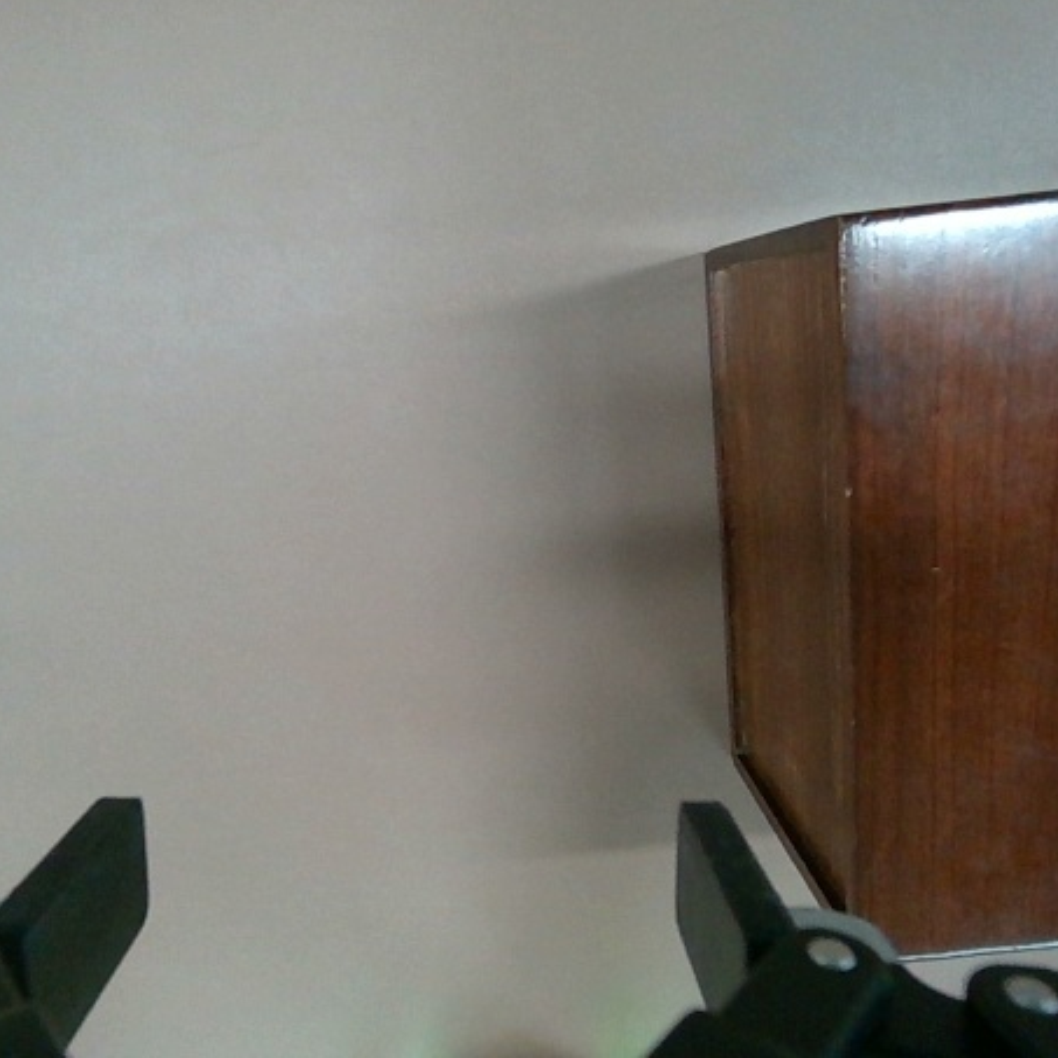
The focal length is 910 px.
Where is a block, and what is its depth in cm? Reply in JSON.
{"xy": [961, 391], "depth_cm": 37.3}
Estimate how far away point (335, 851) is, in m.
0.650
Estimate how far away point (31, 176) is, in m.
0.559
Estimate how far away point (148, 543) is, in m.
0.606
